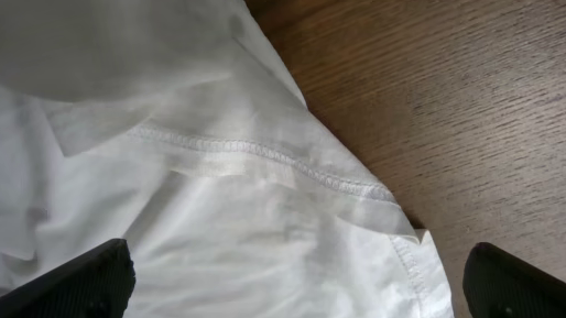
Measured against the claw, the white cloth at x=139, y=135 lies left.
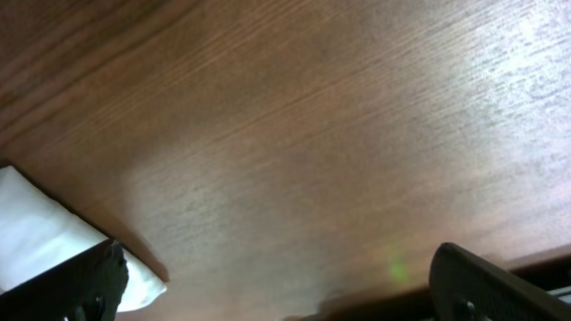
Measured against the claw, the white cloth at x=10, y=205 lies left.
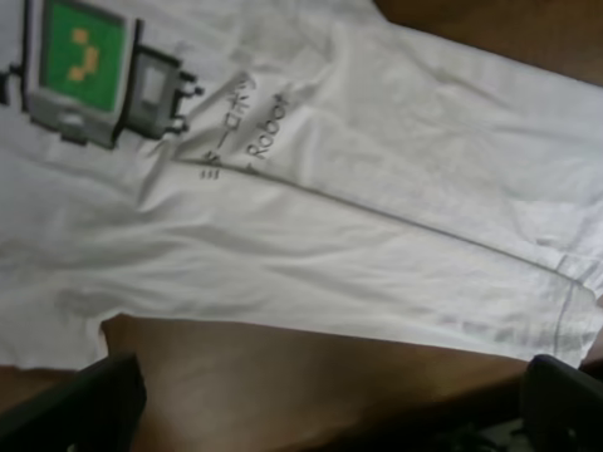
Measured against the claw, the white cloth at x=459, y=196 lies right.
